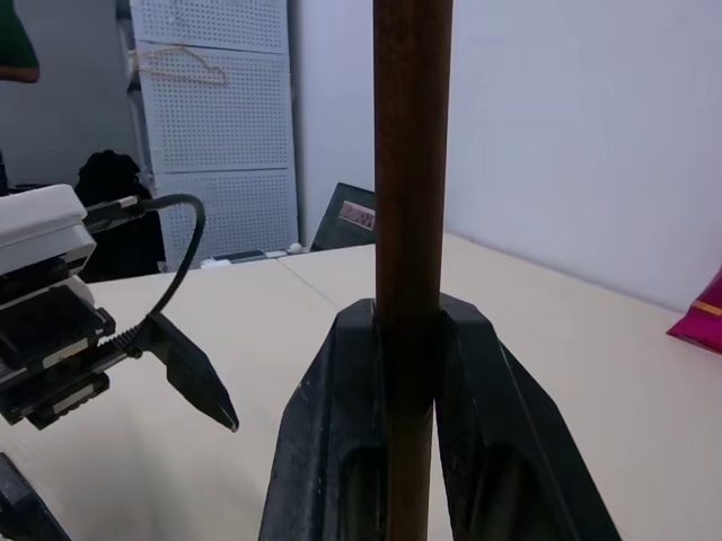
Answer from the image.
Checking: how far is the spot at pixel <55, 256> from my camera right now in millimetres? Return JSON.
Answer:
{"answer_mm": 176}
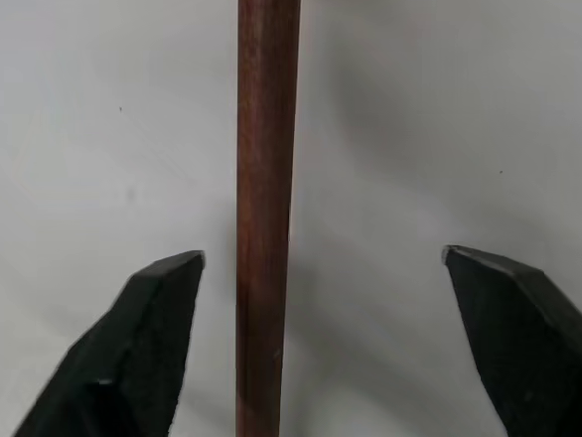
Checking: how far is the spot at pixel <260, 69> from my camera right now in millimetres? Return JSON.
Answer:
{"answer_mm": 76}
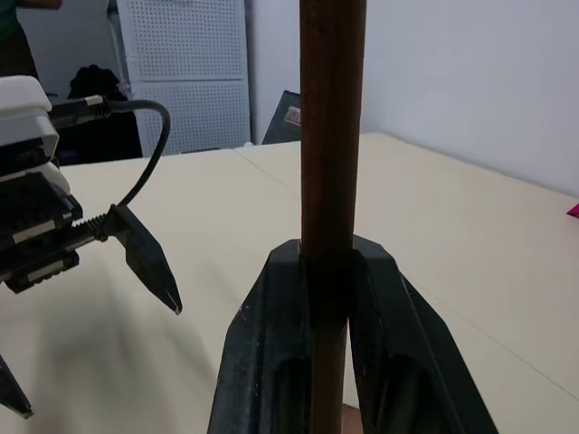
Checking: how far is the spot at pixel <332, 188> from my camera right now in millimetres? Return JSON.
Answer:
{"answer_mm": 75}
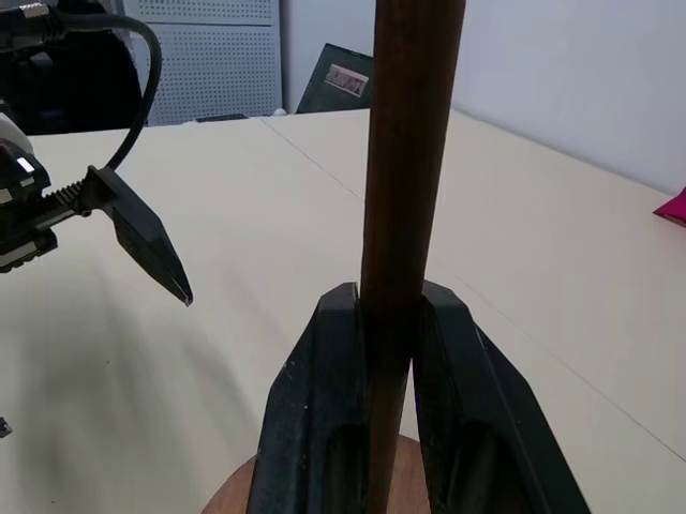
Checking: how far is the spot at pixel <386, 481> from my camera right now in millimetres? Return JSON.
Answer:
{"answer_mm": 107}
